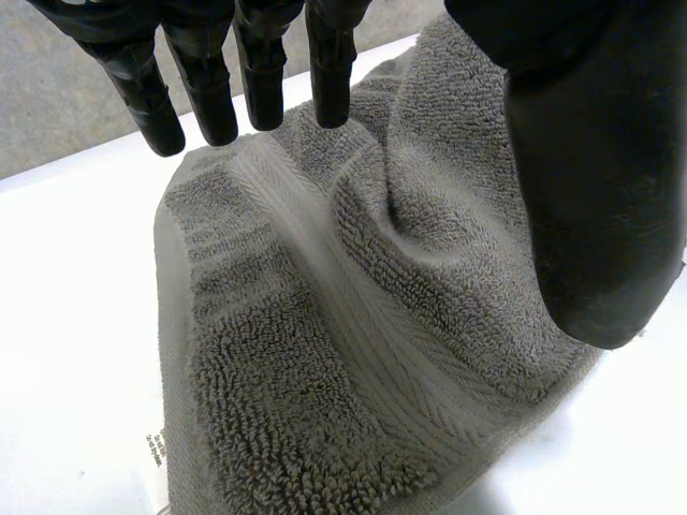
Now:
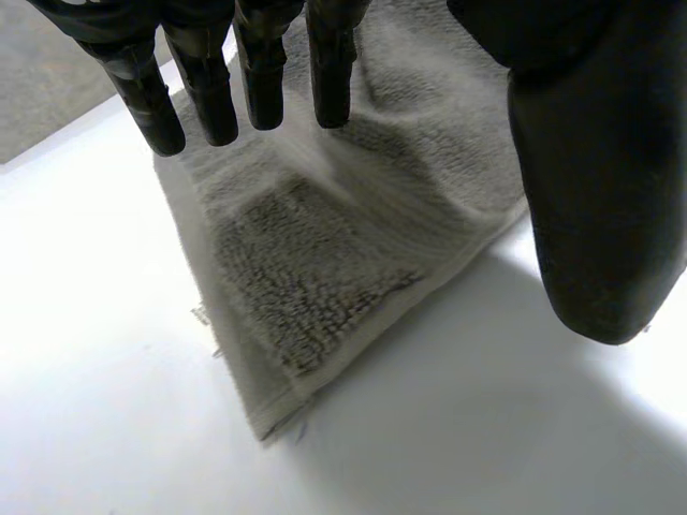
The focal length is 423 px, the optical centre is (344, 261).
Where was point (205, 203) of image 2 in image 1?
[195, 293]
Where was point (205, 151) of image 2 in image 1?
[210, 226]
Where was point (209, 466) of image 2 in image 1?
out of view
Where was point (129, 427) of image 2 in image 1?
out of view
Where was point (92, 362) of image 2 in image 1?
[14, 475]
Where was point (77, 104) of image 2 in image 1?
[99, 133]
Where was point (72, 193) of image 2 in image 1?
[65, 231]
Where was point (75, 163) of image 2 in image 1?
[79, 196]
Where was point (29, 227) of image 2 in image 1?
[8, 260]
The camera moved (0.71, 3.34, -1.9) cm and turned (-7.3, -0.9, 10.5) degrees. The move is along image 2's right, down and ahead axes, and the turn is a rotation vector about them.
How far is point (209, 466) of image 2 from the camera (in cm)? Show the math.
In image 1: out of view, so can't triangulate
Depth by eye ≈ 13.0 cm
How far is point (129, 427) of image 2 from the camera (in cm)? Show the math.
In image 1: out of view, so can't triangulate
Depth by eye ≈ 14.9 cm
